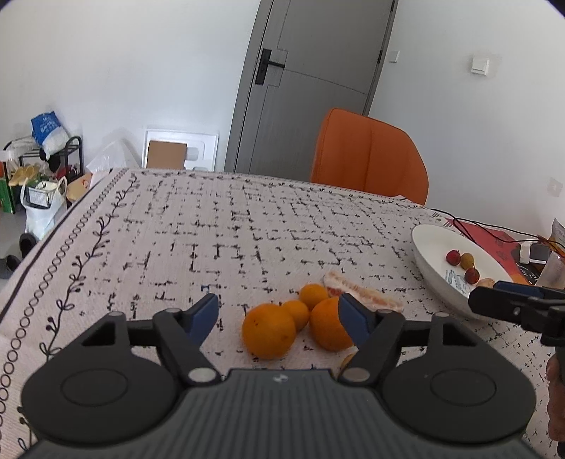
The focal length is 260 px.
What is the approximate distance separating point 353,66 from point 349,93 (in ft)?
0.654

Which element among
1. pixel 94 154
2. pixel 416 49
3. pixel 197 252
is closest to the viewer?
pixel 197 252

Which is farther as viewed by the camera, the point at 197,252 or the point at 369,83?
the point at 369,83

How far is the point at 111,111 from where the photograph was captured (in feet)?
4.112

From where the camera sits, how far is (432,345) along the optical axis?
0.067 m

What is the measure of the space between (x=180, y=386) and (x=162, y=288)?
0.160 meters

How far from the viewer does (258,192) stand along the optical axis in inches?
16.01

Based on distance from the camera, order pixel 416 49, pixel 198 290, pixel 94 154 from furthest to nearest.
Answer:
pixel 94 154, pixel 416 49, pixel 198 290

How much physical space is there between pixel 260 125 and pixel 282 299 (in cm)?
152.0

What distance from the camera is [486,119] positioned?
77.2 centimetres

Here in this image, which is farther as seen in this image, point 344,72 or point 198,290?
point 344,72

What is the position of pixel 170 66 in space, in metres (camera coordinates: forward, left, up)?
(1.215, 0.646, 0.994)

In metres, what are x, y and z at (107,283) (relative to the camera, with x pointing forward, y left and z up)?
(0.185, 0.145, -0.040)

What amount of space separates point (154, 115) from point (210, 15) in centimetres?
71.1

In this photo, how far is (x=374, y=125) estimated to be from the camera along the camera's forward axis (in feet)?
2.638

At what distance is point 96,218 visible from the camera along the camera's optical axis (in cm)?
25.4

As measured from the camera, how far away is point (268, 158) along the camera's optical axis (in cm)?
166.5

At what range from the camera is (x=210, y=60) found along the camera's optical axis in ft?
4.122

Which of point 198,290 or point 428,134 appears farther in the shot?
point 428,134

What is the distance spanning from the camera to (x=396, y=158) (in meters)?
0.822

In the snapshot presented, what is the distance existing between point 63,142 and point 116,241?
1.597 m

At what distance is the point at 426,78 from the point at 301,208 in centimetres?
132.1

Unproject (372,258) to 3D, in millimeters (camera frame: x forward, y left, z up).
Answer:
(312, -114, -28)
